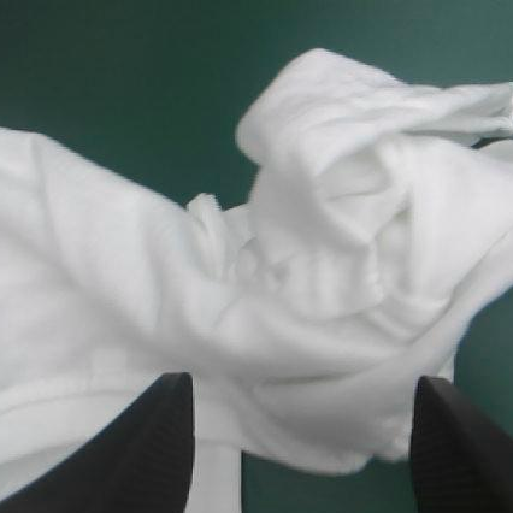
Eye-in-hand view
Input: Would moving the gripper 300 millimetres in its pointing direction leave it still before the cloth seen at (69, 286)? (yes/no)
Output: no
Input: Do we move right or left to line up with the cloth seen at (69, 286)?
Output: left
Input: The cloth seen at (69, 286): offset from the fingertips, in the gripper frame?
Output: left 94 millimetres; down 22 millimetres; forward 121 millimetres
